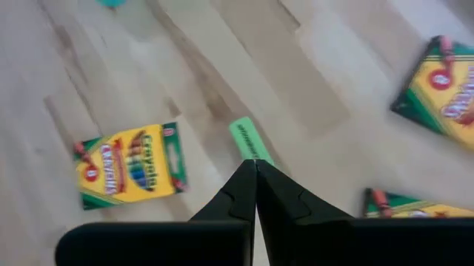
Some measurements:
Query: If the camera rolled a half turn around its lens axis, which side of the image would the yellow-and-green crayon box near (130, 170) be on, left or right?
Result: right
Query: Suppose the image is cut in two down the middle and only the right piece is saved. Is the yellow-and-green crayon box near (130, 170) in the saved piece?
Result: no
